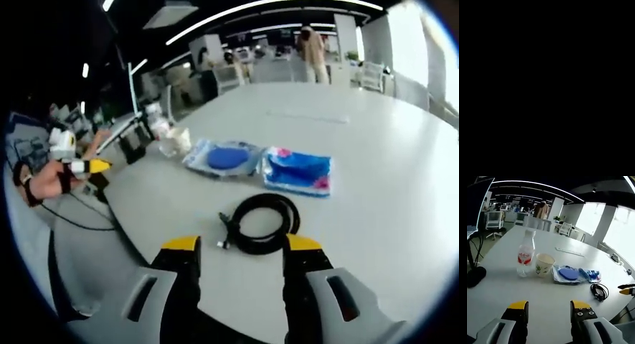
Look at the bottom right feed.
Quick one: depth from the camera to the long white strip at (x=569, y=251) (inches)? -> Approximately 26.3 in.
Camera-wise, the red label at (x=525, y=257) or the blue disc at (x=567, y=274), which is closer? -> The red label is closest.
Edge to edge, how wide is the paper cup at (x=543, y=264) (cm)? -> My estimate is 6.2 cm.
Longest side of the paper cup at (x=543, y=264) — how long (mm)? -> It's about 93 mm long.
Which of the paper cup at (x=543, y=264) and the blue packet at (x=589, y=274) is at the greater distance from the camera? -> The blue packet is deeper.
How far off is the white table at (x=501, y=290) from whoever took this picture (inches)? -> It's 8.6 in away.
